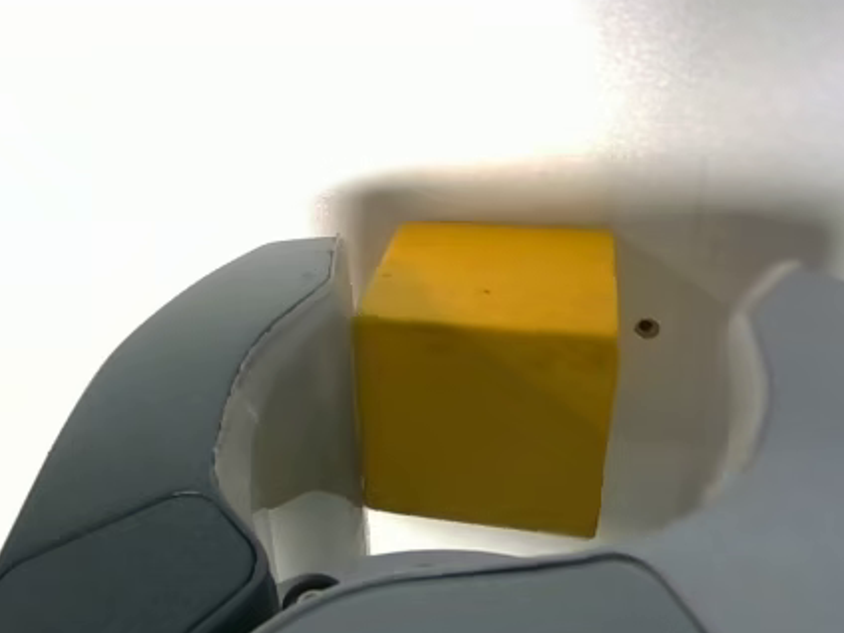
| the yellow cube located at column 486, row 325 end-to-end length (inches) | 2.1 |
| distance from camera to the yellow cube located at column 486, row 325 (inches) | 4.5 |
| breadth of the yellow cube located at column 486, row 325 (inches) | 1.5 |
